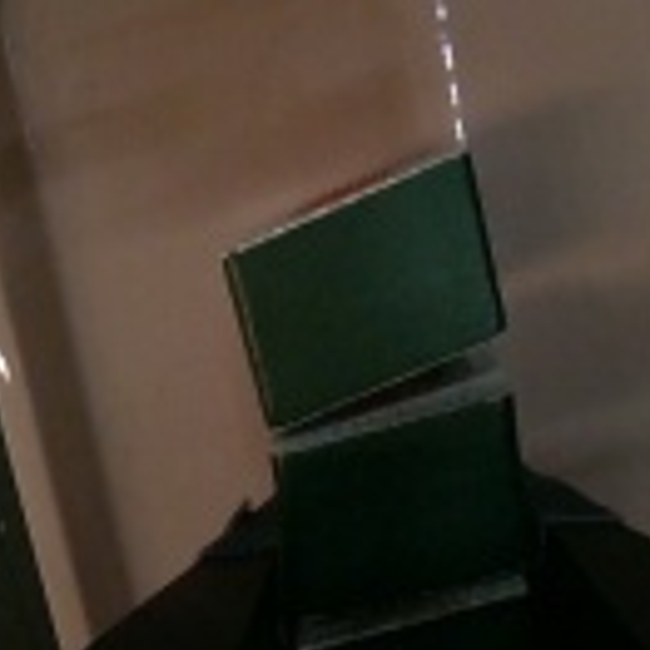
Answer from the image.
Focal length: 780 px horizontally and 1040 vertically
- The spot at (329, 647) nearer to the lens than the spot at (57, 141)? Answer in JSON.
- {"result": true}
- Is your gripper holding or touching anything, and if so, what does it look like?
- Possibly a green, box-like block
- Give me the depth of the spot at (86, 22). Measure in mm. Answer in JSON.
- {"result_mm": 142}
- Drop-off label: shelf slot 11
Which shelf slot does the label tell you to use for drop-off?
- The label says to use shelf slot 11.
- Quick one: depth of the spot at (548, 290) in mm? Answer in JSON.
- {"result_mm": 148}
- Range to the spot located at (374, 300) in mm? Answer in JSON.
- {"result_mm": 104}
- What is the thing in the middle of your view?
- A green, box-like block
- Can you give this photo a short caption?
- Green blocks in a dim room
